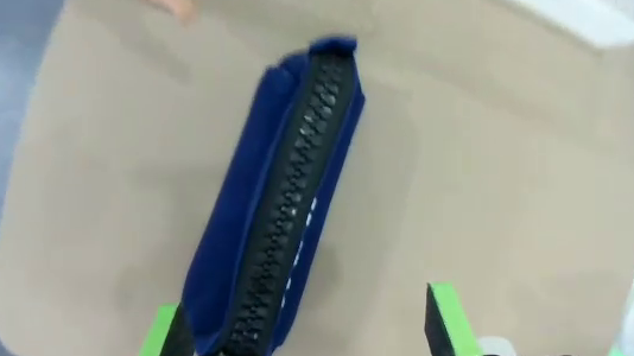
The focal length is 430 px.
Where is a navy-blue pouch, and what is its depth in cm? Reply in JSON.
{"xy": [254, 254], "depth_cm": 22.3}
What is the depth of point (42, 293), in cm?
30.7
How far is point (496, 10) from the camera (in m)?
0.322
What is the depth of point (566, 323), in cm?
32.6
